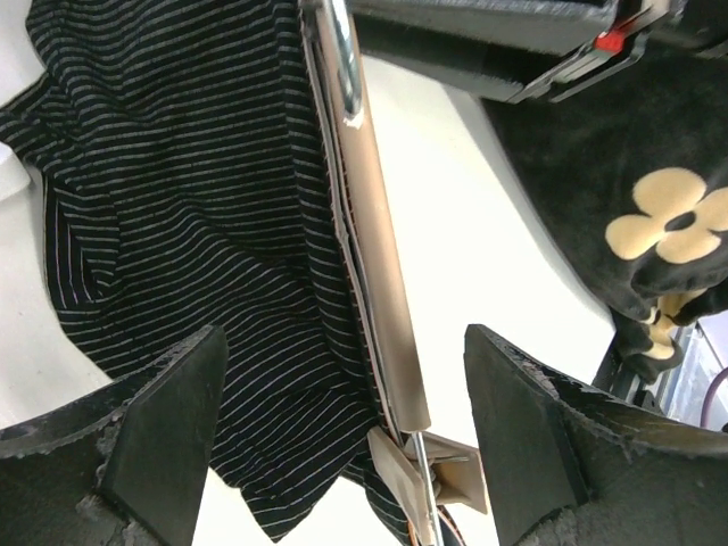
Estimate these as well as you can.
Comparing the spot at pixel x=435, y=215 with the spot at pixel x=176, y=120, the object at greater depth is the spot at pixel x=435, y=215.
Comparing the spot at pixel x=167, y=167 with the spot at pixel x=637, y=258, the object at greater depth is the spot at pixel x=637, y=258.
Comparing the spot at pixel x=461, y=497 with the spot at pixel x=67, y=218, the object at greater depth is the spot at pixel x=67, y=218.
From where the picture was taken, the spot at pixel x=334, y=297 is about 0.18 m away.
